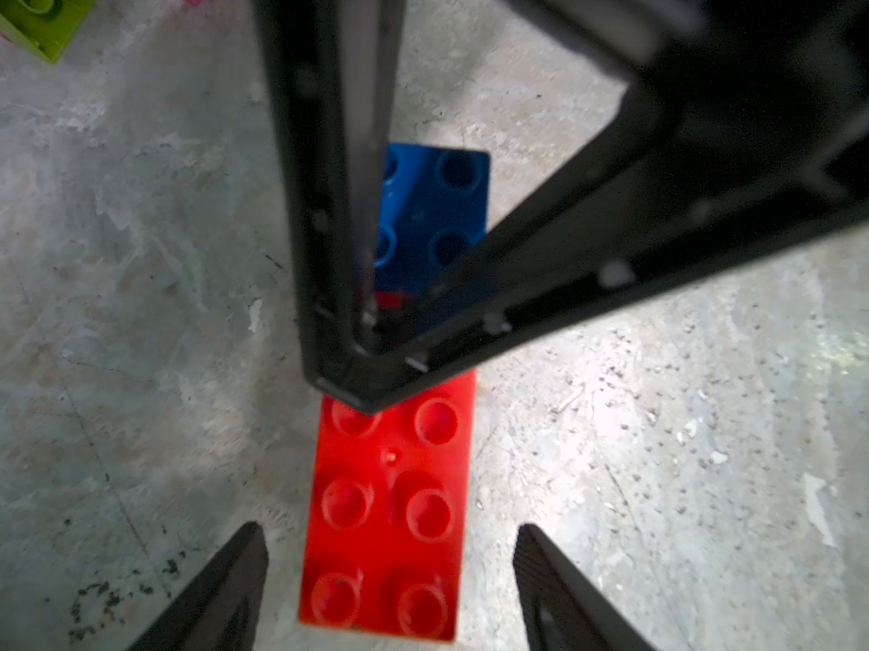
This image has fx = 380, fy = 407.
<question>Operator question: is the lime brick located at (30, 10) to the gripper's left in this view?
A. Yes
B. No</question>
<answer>A</answer>
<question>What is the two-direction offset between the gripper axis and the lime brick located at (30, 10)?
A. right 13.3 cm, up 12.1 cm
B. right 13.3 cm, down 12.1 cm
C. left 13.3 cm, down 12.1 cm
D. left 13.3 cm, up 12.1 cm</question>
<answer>D</answer>
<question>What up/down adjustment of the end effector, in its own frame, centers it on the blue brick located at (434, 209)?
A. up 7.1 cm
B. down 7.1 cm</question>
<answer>A</answer>
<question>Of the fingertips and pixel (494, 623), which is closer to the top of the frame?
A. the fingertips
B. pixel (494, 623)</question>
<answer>A</answer>
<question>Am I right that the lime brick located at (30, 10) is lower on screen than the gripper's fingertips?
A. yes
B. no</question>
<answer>B</answer>
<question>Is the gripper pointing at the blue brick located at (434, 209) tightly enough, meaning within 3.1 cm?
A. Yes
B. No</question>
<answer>B</answer>
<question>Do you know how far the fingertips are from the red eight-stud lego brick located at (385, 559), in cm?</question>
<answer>1.8 cm</answer>
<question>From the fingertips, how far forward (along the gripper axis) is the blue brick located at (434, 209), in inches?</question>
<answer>0.7 in</answer>
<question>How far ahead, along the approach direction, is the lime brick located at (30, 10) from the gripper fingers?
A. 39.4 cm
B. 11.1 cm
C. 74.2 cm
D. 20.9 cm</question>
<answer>B</answer>
